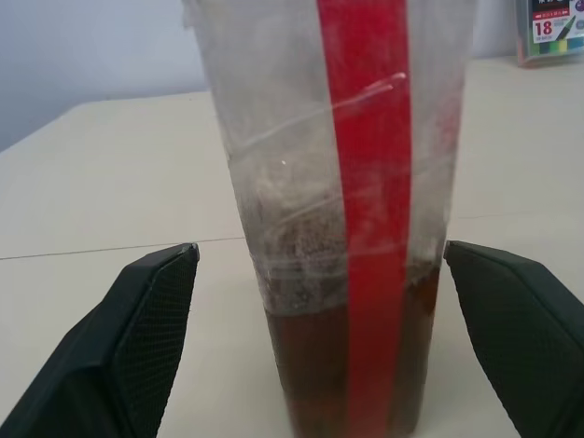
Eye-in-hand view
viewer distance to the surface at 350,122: 6.7 cm
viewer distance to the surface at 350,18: 6.0 cm
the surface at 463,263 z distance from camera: 8.9 cm
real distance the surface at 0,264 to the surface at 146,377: 25.0 cm
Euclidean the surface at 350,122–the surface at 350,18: 1.7 cm
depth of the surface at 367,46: 6.2 cm
